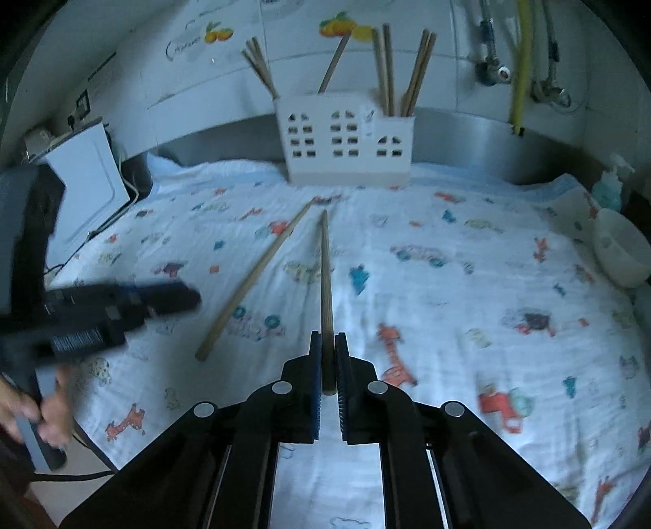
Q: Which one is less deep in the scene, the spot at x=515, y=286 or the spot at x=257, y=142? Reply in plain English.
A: When the spot at x=515, y=286 and the spot at x=257, y=142 are compared by distance to the camera, the closer is the spot at x=515, y=286.
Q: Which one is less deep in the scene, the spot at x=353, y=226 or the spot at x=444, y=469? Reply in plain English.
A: When the spot at x=353, y=226 and the spot at x=444, y=469 are compared by distance to the camera, the closer is the spot at x=444, y=469.
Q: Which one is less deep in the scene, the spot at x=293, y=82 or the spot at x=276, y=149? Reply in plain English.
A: When the spot at x=293, y=82 and the spot at x=276, y=149 are compared by distance to the camera, the closer is the spot at x=293, y=82.
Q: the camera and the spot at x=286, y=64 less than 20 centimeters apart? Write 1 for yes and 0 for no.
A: 0
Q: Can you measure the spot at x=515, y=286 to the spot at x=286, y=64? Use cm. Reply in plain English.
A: Between the spot at x=515, y=286 and the spot at x=286, y=64, the distance is 47.5 centimeters.
